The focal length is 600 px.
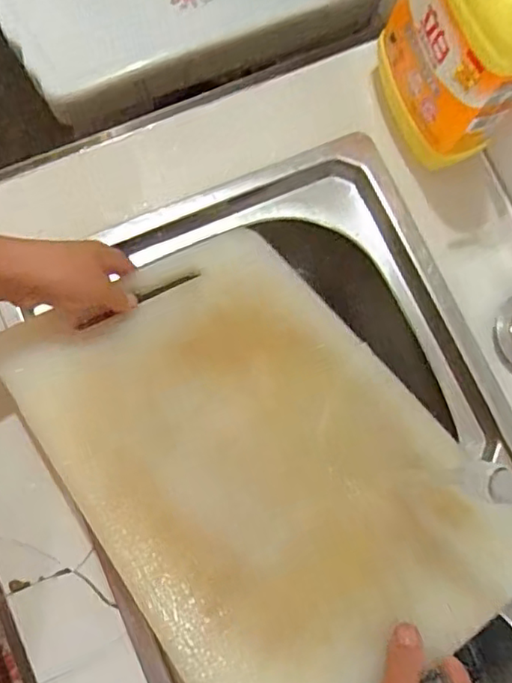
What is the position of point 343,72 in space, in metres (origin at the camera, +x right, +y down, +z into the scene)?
(0.087, -0.273, 0.663)

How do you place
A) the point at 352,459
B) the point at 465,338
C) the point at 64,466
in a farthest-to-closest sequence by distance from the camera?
1. the point at 465,338
2. the point at 352,459
3. the point at 64,466

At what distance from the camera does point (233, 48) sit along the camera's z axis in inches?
27.53

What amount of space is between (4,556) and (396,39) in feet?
1.92

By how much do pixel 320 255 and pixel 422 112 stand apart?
155 millimetres

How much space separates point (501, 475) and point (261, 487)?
6.78 inches

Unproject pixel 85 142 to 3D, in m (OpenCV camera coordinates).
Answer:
(-0.172, -0.195, 0.611)

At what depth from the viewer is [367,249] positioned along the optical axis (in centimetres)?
62.4

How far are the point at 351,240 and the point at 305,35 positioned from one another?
0.26 m

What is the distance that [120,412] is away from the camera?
449 millimetres

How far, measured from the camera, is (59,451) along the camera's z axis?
0.43 meters

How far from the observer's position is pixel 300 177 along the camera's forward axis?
2.056ft

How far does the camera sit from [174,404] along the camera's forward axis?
1.504 feet

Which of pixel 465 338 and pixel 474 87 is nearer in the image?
pixel 474 87

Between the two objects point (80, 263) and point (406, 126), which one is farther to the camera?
point (406, 126)

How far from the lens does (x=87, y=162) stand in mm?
605

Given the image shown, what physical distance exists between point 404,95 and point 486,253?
0.559 feet

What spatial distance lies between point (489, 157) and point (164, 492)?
0.45 m

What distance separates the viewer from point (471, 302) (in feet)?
2.04

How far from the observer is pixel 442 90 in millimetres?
541

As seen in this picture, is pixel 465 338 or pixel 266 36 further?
pixel 266 36

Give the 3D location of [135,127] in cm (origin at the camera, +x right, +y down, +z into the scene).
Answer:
(-12.4, -21.3, 62.6)

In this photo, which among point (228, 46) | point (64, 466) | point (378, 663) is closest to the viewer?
point (378, 663)
